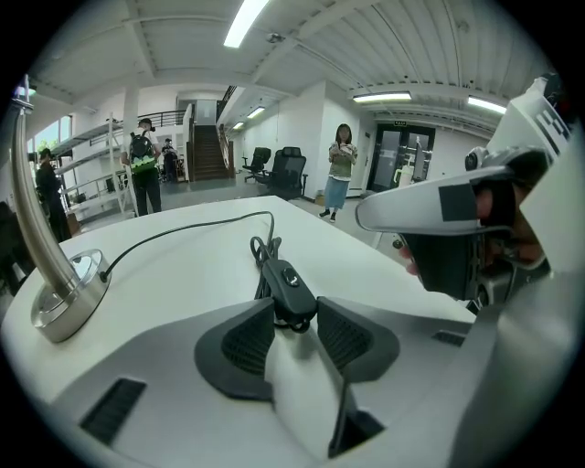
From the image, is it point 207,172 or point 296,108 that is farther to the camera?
point 207,172

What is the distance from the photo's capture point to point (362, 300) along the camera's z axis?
5.11 inches

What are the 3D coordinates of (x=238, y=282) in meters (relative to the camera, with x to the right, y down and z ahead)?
(-0.060, 0.056, 0.139)

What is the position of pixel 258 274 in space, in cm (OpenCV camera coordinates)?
(-4.0, 5.0, 15.4)

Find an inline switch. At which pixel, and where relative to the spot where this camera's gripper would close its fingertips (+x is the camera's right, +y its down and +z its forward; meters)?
(290, 282), offset (-0.010, -0.015, -0.011)

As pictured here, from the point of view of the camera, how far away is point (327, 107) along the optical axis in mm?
2161

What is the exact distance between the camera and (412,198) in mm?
64

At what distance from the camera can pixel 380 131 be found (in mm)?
3192

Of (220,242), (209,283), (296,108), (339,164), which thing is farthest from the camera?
(296,108)

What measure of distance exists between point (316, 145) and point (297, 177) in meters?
1.034

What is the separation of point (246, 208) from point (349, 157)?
1.929m

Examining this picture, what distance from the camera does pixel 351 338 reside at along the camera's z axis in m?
0.067

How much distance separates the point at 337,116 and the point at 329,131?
43.9cm

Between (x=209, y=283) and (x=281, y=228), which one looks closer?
(x=209, y=283)

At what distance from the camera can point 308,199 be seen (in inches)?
124.77

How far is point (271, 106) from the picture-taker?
3.184 m

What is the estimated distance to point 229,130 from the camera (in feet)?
14.661

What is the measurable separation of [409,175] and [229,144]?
174.49 inches

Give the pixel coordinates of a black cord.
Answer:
(184, 228)
